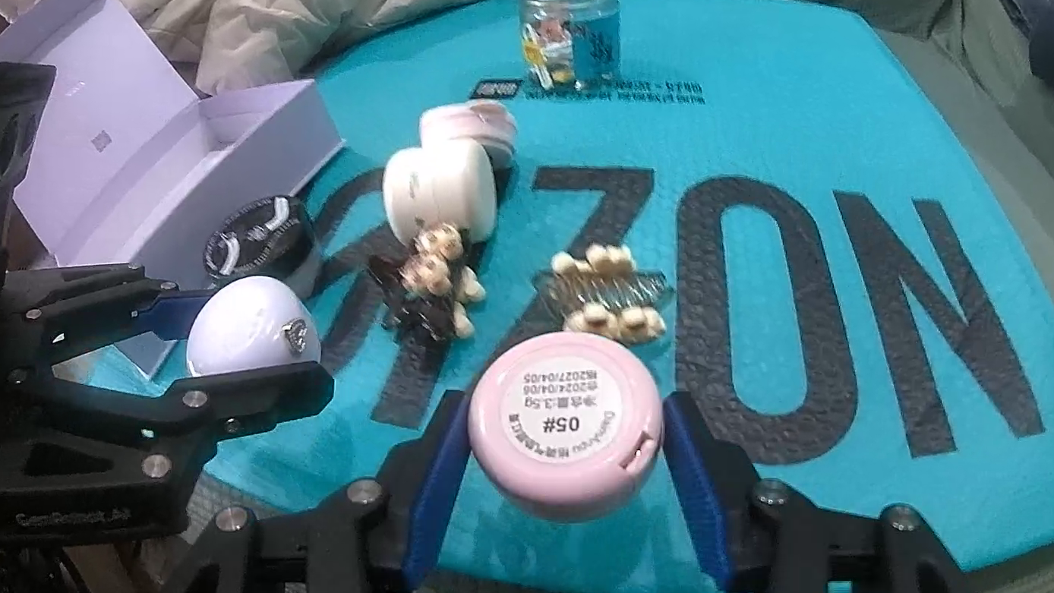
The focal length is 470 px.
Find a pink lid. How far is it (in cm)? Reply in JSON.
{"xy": [567, 412], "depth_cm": 10.0}
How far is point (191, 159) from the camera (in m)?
0.351
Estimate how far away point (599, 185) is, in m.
0.264
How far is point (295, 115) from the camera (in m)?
0.264
